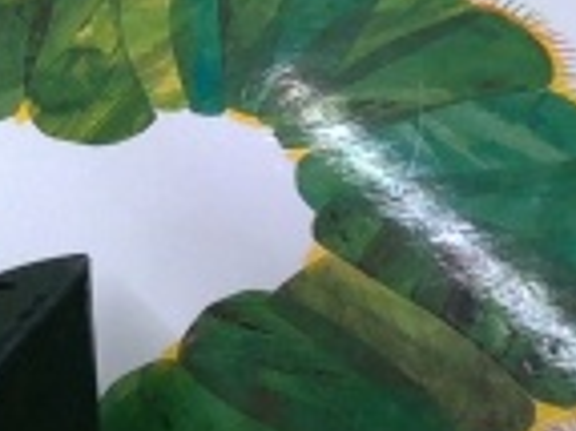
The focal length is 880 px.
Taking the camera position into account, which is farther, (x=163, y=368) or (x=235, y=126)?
(x=235, y=126)

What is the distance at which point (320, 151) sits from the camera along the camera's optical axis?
0.406 feet

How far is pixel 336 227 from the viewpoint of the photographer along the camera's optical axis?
117mm

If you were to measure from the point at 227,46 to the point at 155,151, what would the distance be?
0.076 ft

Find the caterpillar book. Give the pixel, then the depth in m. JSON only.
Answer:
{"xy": [296, 163], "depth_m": 0.123}

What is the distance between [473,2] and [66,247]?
2.95 inches

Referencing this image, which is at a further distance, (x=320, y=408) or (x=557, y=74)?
(x=557, y=74)

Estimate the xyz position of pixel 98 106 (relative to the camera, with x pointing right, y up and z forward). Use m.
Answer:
(-0.028, 0.016, 0.131)

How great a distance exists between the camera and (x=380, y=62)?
0.133 meters

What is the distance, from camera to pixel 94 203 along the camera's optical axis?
0.110 meters

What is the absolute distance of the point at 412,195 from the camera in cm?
11.9

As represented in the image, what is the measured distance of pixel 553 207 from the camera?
11.7 cm

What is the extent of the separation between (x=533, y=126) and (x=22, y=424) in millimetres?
82

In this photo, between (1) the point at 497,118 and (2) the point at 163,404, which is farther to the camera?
(1) the point at 497,118

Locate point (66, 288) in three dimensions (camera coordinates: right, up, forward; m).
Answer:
(-0.021, -0.007, 0.085)

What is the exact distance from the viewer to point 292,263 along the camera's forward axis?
11.4 cm

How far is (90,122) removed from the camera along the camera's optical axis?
0.129 meters
